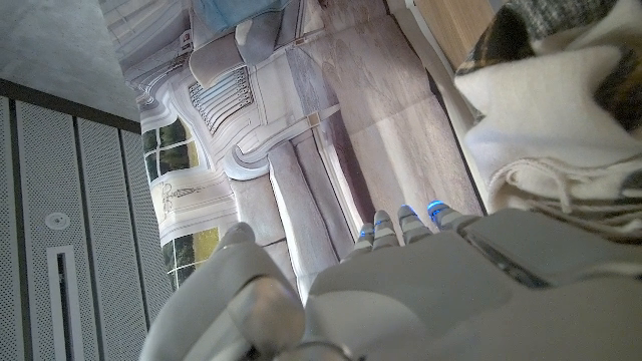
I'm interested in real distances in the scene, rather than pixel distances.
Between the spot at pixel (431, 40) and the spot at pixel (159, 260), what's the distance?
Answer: They're about 151.9 centimeters apart.
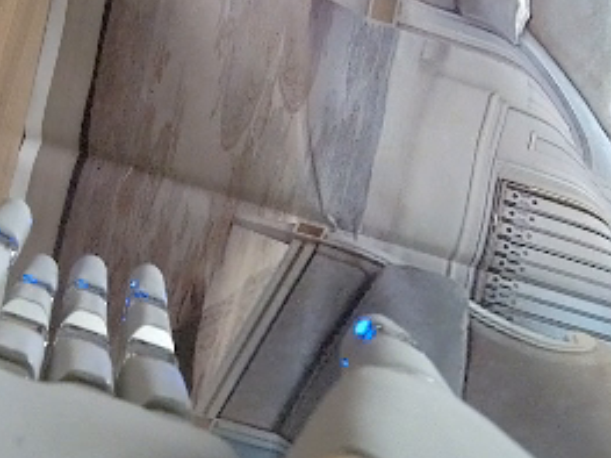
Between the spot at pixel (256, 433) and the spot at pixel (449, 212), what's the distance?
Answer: They're about 23.9 centimeters apart.
